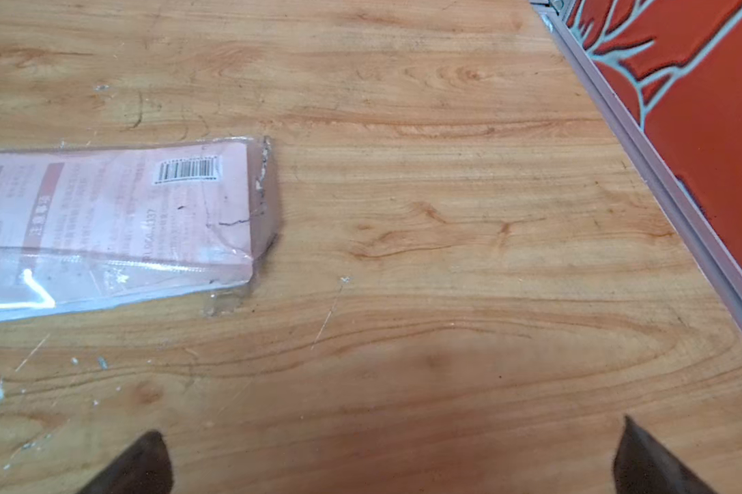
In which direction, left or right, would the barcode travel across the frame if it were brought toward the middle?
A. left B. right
B. right
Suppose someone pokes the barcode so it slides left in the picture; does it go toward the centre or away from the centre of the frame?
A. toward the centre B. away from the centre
B. away from the centre
